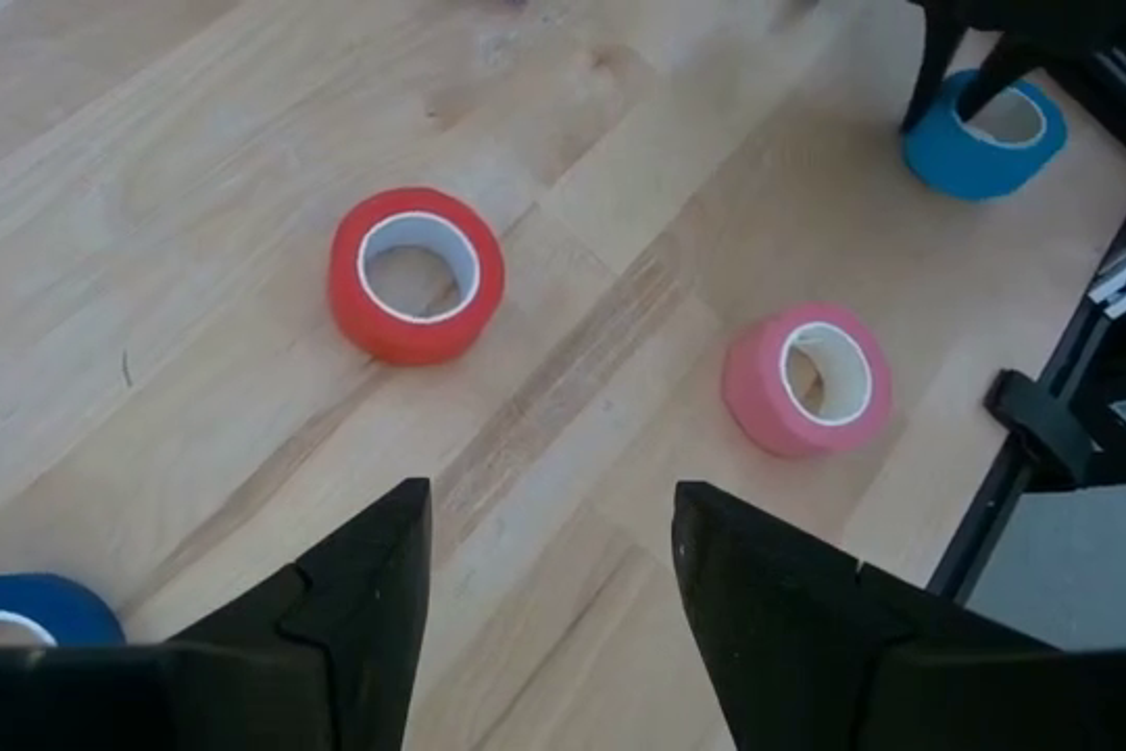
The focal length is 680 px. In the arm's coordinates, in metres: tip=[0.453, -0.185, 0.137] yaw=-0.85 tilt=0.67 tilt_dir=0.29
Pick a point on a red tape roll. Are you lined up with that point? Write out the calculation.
Red tape roll: at (418, 217)
Going straight down, the gripper lands at: (394, 531)
Error right in the image ≈ 0.001 m
Error up in the image ≈ 0.108 m
Image right, in the arm's axes = (cos(yaw), sin(yaw)) = (cos(-0.85), sin(-0.85)) = (0.660, -0.751)
Image up, in the arm's axes = (-sin(yaw), cos(yaw)) = (0.751, 0.660)
Move = error right × image right + error up × image up = 0.001 × (0.660, -0.751) + 0.108 × (0.751, 0.660) = (0.082, 0.071) m
Target = tip + move = (0.453, -0.185) + (0.082, 0.071) = (0.535, -0.114) m
Length of the move = √(0.082² + 0.071²) = 0.108 m
Lined up (within 0.02 m)? 0.108 ≥ 0.02, so no
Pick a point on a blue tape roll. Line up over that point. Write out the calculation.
Blue tape roll: at (972, 163)
Going straight down, the gripper lands at: (394, 531)
Error right in the image ≈ 0.265 m
Error up in the image ≈ 0.169 m
Image right, in the arm's axes = (cos(yaw), sin(yaw)) = (cos(-0.85), sin(-0.85)) = (0.660, -0.751)
Image up, in the arm's axes = (-sin(yaw), cos(yaw)) = (0.751, 0.660)
Move = error right × image right + error up × image up = 0.265 × (0.660, -0.751) + 0.169 × (0.751, 0.660) = (0.302, -0.087) m
Target = tip + move = (0.453, -0.185) + (0.302, -0.087) = (0.755, -0.272) m
Length of the move = √(0.302² + (-0.087)²) = 0.314 m
Already lined up (within 0.02 m)? 0.314 ≥ 0.02, so no
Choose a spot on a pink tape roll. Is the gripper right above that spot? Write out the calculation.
Pink tape roll: at (820, 330)
Going straight down, the gripper lands at: (394, 531)
Error right in the image ≈ 0.167 m
Error up in the image ≈ 0.080 m
Image right, in the arm's axes = (cos(yaw), sin(yaw)) = (cos(-0.85), sin(-0.85)) = (0.660, -0.751)
Image up, in the arm's axes = (-sin(yaw), cos(yaw)) = (0.751, 0.660)
Move = error right × image right + error up × image up = 0.167 × (0.660, -0.751) + 0.080 × (0.751, 0.660) = (0.170, -0.073) m
Target = tip + move = (0.453, -0.185) + (0.170, -0.073) = (0.623, -0.258) m
Length of the move = √(0.170² + (-0.073)²) = 0.185 m
Lined up (within 0.02 m)? 0.185 ≥ 0.02, so no
